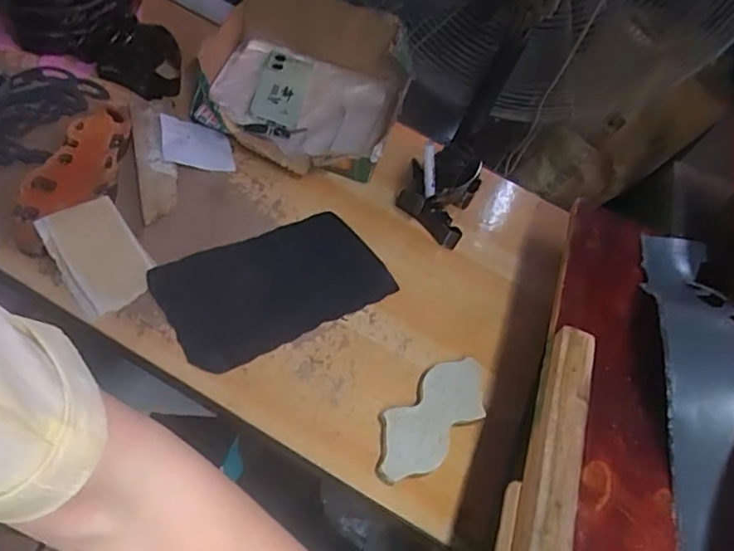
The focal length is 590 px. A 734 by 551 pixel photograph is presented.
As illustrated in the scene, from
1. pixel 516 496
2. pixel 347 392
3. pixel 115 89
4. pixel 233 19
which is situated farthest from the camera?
pixel 233 19

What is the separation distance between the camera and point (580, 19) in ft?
2.703

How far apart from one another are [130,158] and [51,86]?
0.193m

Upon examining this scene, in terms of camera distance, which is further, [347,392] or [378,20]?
[378,20]

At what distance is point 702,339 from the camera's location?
60.0 cm

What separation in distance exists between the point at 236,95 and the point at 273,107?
6.3cm

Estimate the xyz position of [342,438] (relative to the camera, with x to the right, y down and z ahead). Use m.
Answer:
(-0.029, 0.185, 0.671)

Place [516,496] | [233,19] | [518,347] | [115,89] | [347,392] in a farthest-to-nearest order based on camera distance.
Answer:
[233,19], [115,89], [518,347], [347,392], [516,496]

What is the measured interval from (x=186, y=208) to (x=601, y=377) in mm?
547

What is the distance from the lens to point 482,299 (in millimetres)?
849

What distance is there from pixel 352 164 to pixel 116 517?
26.43 inches

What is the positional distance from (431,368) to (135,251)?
15.76 inches

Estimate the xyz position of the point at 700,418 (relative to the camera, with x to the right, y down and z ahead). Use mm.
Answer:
(299, 129, 552)

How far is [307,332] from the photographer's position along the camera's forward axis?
2.424 feet

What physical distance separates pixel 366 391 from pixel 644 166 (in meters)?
1.349

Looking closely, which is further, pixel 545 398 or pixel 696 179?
pixel 696 179

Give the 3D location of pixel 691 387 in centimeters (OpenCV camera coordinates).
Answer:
(30.1, 10.5, 57.1)

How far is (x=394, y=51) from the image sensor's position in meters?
0.968

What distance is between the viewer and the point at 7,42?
2.881ft

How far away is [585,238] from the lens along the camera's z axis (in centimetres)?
75.3

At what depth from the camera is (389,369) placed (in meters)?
0.743

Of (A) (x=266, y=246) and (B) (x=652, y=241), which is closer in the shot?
(B) (x=652, y=241)

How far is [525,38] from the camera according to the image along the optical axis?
91.6 centimetres
